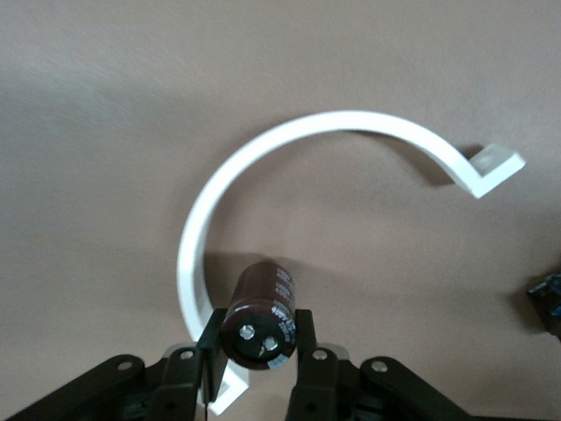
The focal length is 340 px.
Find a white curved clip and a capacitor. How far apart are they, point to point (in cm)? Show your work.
White curved clip: pixel (250, 153), depth ~ 14.8 cm
Capacitor: pixel (260, 318), depth ~ 13.1 cm
Difference across the image ~ 6.7 cm
Depth difference = 14.8 - 13.1 = 1.7 cm
Straight-line distance = sqrt(difference across the image**2 + depth difference**2) = sqrt(6.7**2 + 1.7**2) = 6.9 cm
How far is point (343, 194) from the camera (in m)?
0.177
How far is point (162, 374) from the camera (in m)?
0.114
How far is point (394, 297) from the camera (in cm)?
19.2
